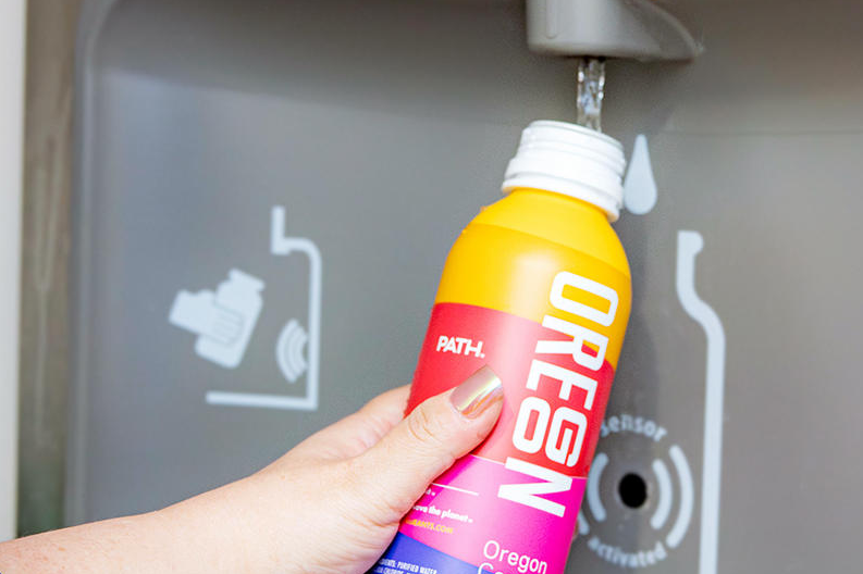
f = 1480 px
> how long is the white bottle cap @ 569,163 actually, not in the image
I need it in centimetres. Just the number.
4.0
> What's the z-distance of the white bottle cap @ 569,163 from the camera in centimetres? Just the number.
54.0
